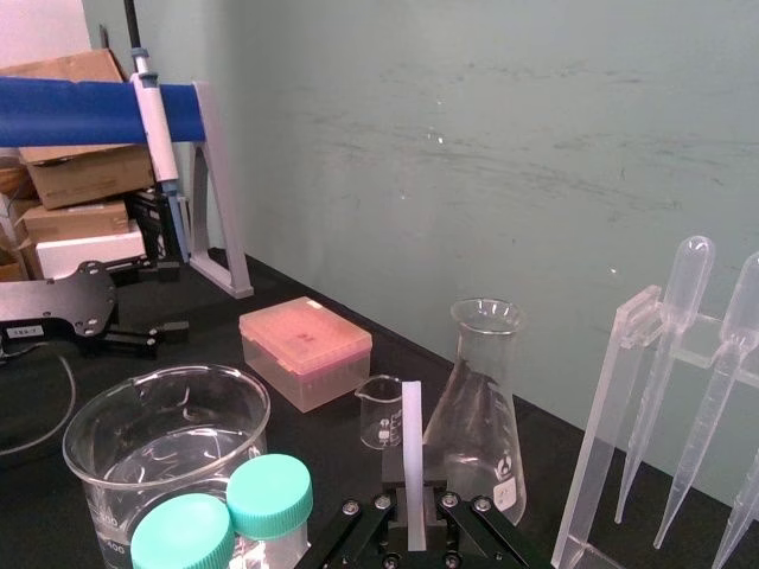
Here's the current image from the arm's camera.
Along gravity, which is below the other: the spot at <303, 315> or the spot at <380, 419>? The spot at <380, 419>
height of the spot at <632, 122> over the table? Around 25.2 centimeters
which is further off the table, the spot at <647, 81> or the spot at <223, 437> The spot at <647, 81>
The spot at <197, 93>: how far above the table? Around 26.9 centimeters
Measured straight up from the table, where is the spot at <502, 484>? Around 4.7 centimeters
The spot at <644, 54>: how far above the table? Around 32.6 centimeters
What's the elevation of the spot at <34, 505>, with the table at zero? Around 0.0 centimeters
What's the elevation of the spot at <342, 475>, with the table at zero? Around 0.0 centimeters
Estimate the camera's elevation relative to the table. Around 26.9 centimeters
